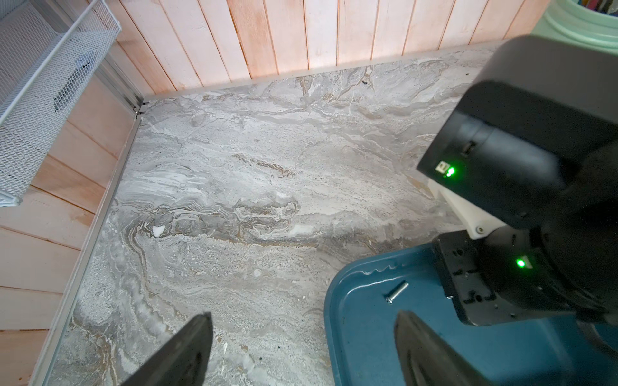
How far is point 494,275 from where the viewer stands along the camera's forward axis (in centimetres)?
15.1

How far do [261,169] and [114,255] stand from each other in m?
0.252

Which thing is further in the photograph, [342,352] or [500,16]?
[500,16]

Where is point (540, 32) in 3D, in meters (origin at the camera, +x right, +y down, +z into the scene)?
(0.272, -0.177, 0.248)

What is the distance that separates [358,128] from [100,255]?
0.452m

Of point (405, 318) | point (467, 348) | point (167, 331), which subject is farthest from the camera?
point (167, 331)

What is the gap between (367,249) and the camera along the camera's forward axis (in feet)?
0.941

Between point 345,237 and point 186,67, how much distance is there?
48.1cm

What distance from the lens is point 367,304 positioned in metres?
0.258

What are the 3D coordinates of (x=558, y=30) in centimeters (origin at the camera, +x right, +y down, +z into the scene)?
(27.3, -16.7, 23.2)

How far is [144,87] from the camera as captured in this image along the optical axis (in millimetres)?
507

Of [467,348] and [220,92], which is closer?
[467,348]

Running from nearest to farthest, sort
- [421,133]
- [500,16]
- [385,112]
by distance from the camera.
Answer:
1. [421,133]
2. [385,112]
3. [500,16]

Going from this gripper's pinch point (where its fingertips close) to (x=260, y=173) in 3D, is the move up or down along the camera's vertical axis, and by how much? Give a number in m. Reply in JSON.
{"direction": "up", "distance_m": 0.088}

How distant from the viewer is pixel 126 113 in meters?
0.499

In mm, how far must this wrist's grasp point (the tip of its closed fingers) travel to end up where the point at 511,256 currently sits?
137

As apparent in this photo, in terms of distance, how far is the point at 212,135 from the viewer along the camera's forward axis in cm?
41.2

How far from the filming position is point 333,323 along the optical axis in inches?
8.78

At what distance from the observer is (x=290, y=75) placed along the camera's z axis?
460mm

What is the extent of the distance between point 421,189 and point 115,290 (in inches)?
17.94

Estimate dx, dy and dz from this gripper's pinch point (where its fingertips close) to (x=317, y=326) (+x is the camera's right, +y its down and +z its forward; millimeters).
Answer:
(16, 92, 161)

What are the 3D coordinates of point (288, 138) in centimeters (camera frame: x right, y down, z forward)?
(-2.7, -9.8, 38.5)

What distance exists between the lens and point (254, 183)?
0.354 metres

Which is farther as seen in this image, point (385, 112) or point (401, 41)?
point (401, 41)

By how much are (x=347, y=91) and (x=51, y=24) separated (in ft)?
1.694

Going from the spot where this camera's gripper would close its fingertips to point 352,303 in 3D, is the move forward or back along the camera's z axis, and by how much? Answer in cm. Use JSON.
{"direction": "forward", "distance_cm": 16.5}

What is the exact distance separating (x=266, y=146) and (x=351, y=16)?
0.289 meters
